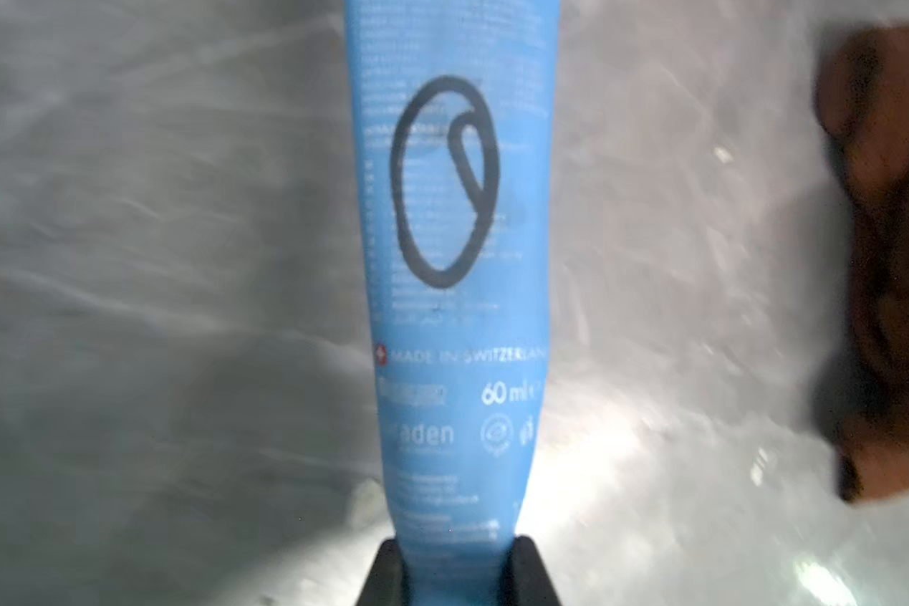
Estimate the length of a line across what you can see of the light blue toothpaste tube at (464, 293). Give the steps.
Physical size ≈ 3.2 cm
Edge pixels: (367, 299), (548, 288)
Apparent size = √((548 − 367)² + (299 − 288)²) = 181 px
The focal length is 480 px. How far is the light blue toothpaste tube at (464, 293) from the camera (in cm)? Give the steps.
Distance from the camera = focal length × physical size ÷ apparent size = 480 × 3.2 ÷ 181 = 8.5 cm
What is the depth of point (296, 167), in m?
0.145
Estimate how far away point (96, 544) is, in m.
0.124
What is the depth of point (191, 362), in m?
0.133
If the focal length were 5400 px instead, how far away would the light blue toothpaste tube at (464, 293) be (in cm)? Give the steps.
Distance from the camera = focal length × physical size ÷ apparent size = 5400 × 3.2 ÷ 181 = 95.5 cm
